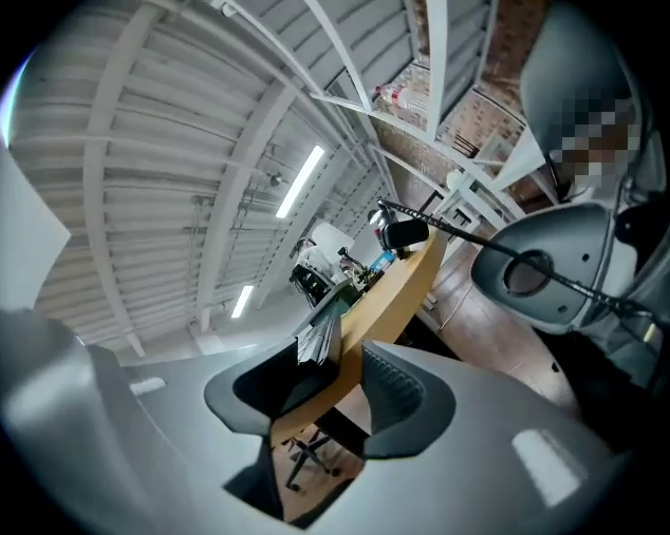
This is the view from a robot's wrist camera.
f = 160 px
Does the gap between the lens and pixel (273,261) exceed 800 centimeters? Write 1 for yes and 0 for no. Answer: 0
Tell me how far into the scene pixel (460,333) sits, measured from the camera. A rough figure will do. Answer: It's 96 centimeters away.
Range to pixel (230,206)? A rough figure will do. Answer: About 176 centimeters from the camera.
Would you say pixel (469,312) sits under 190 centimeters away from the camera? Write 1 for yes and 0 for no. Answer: 1
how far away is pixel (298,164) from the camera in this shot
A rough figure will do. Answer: It's 234 centimeters away.
